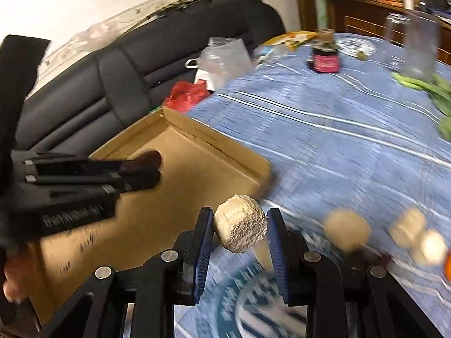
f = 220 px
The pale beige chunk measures 29 mm across.
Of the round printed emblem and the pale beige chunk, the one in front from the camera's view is the pale beige chunk.
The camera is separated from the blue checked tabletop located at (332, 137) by 272 mm.
